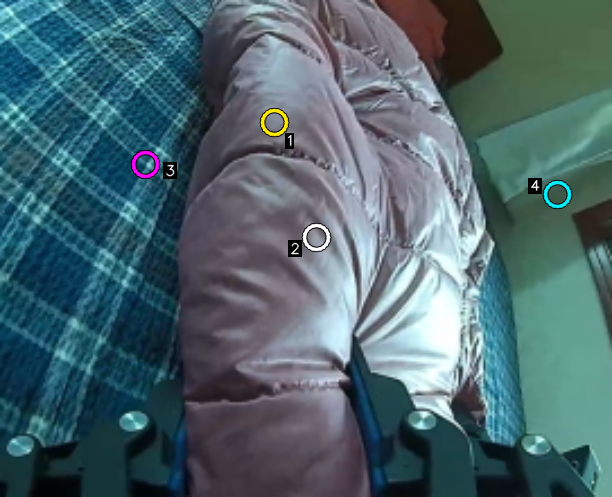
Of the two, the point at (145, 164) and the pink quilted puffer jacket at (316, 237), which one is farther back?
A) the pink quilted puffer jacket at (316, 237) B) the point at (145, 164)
B
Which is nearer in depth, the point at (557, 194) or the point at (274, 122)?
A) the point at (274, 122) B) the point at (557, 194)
A
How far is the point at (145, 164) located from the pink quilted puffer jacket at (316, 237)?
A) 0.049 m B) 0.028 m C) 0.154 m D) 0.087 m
D
